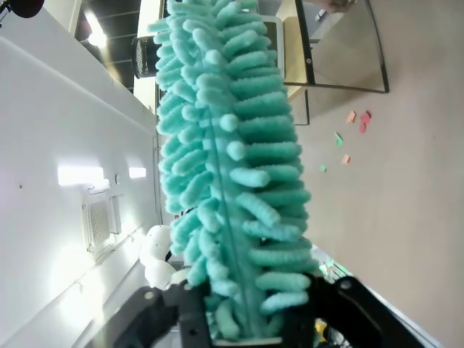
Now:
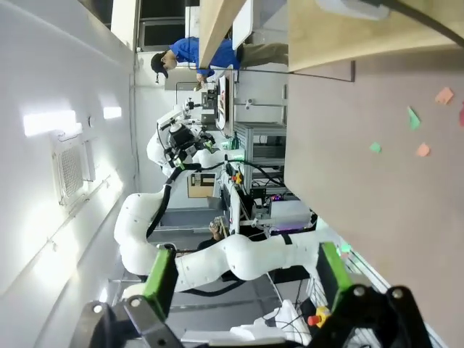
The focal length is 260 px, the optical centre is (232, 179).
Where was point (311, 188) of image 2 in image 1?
hidden
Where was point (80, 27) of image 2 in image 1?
[106, 92]
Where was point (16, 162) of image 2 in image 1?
[50, 207]
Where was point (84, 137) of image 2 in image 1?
[111, 192]
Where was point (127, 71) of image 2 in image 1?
[150, 134]
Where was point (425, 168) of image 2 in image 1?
[349, 171]
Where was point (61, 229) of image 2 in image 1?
[88, 273]
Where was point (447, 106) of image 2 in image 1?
[354, 124]
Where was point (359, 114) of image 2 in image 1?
[314, 146]
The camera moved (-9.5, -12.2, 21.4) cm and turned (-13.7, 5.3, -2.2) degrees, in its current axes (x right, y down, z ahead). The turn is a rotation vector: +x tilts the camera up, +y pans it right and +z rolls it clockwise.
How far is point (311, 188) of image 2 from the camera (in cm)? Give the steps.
Same point in image 1: hidden, so can't triangulate
Depth ~ 76.4 cm
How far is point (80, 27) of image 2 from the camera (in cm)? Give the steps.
Same point in image 1: (106, 92)
Lens distortion: too large to triangulate
Depth ~ 231.3 cm
